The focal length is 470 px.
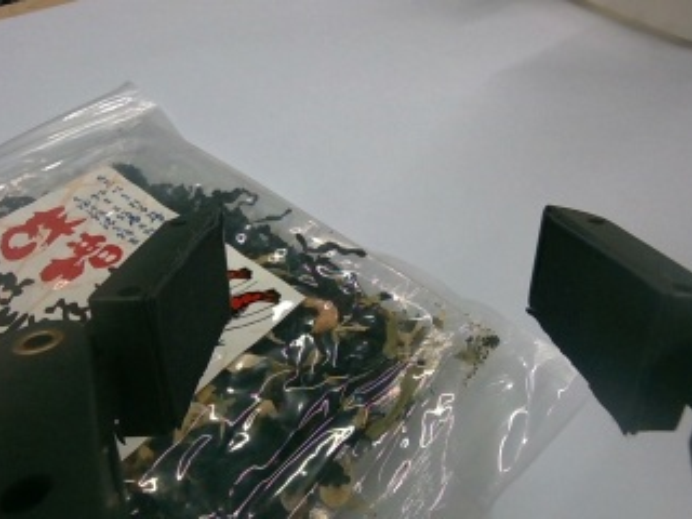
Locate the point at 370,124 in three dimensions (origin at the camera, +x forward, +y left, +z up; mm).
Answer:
(274, -15, 79)

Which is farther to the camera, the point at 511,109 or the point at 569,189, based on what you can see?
the point at 511,109

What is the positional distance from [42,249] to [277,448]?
0.12 metres

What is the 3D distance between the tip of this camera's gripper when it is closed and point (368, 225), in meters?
0.12

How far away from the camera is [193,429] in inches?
5.20

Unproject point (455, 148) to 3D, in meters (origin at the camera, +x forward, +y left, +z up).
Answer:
(0.263, -0.061, 0.063)

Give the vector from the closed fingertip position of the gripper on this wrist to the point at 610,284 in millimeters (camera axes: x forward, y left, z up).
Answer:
(-24, -42, -9)

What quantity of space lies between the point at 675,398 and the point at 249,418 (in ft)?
0.34

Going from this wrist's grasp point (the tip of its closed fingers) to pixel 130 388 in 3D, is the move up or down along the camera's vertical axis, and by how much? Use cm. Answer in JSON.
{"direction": "down", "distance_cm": 2.5}

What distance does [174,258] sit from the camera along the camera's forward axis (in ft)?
0.28

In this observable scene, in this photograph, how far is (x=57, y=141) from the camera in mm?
239

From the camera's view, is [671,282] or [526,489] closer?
[671,282]

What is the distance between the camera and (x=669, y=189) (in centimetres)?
24.8

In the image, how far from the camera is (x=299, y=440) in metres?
0.14

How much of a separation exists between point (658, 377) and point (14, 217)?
0.726 ft

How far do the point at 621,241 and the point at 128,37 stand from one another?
35.2 centimetres

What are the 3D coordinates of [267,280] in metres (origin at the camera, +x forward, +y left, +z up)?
(0.172, 0.029, -0.008)

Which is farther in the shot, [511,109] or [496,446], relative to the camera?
[511,109]

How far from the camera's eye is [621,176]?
253 mm

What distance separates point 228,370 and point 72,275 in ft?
0.24

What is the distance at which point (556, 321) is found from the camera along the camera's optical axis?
100 millimetres

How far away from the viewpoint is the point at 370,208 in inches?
9.05

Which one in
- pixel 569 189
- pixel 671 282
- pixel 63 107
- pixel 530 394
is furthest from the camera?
pixel 63 107

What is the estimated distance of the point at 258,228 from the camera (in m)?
0.20

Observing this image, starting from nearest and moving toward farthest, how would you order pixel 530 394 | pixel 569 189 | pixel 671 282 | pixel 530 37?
pixel 671 282
pixel 530 394
pixel 569 189
pixel 530 37

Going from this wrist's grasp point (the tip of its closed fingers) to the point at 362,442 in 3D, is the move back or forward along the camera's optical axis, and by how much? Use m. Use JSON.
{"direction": "forward", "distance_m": 0.033}

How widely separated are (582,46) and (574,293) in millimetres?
328
